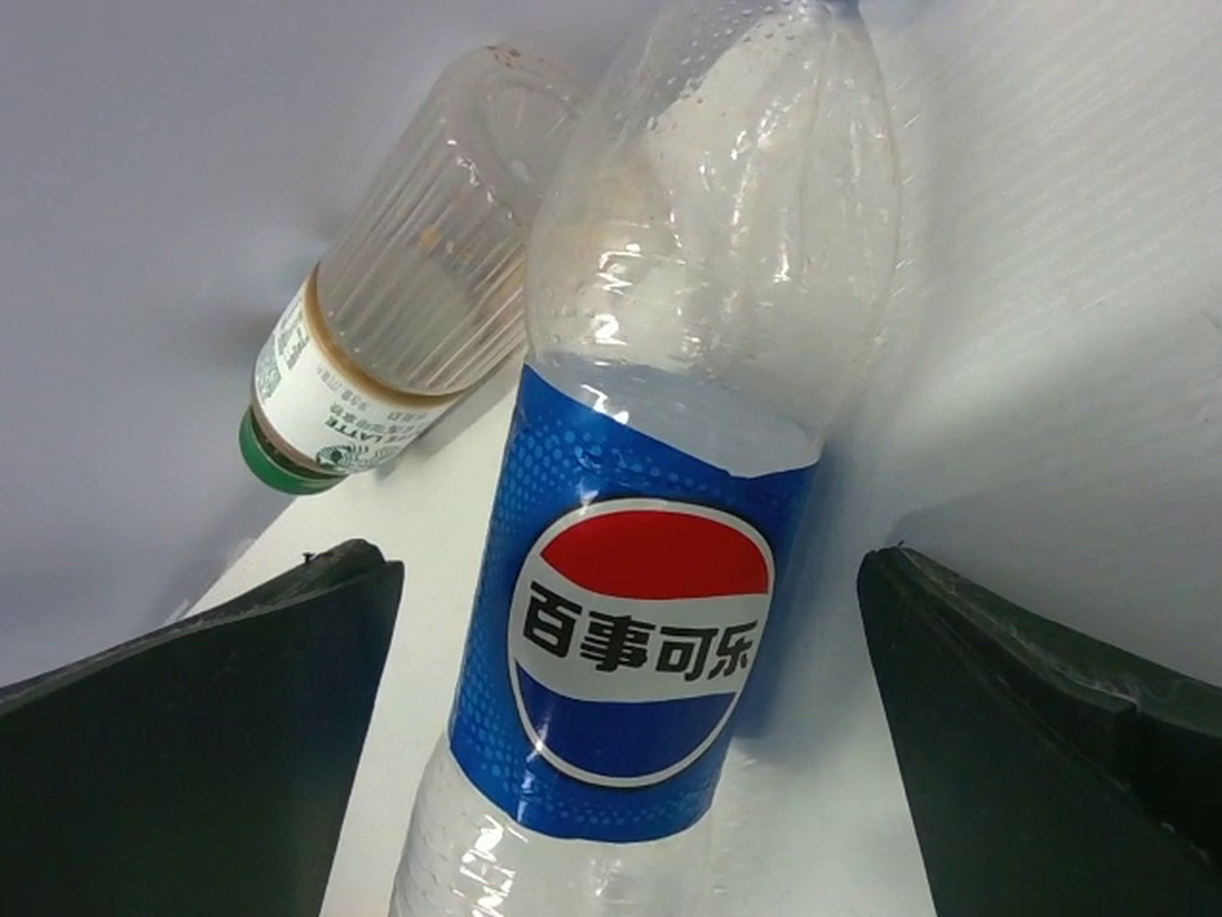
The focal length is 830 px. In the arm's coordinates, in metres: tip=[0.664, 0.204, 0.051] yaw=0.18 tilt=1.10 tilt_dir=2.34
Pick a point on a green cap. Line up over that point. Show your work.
Green cap: at (294, 478)
Spot straight below the gripper: (628, 558)
Error right in the picture ≈ -0.141 m
Error up in the picture ≈ 0.007 m
Picture right, in the arm's axes = (cos(yaw), sin(yaw)) = (cos(0.18), sin(0.18)) = (0.984, 0.179)
Picture up, in the arm's axes = (-sin(yaw), cos(yaw)) = (-0.179, 0.984)
Move = error right · picture right + error up · picture up = -0.141 · (0.984, 0.179) + 0.007 · (-0.179, 0.984) = (-0.140, -0.018) m
Target = tip + move = (0.664, 0.204) + (-0.140, -0.018) = (0.524, 0.186) m
Distance to move = √((-0.140)² + (-0.018)²) = 0.141 m
Lined up before the move (within 0.02 m)? 0.141 ≥ 0.02, so no
